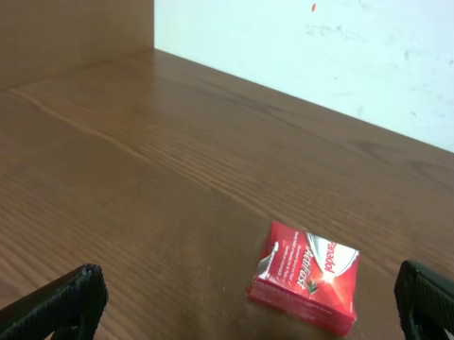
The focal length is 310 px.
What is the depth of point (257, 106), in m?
0.56
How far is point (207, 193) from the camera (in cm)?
36.0
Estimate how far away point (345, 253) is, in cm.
27.6
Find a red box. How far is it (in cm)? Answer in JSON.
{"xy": [305, 278], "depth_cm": 24.8}
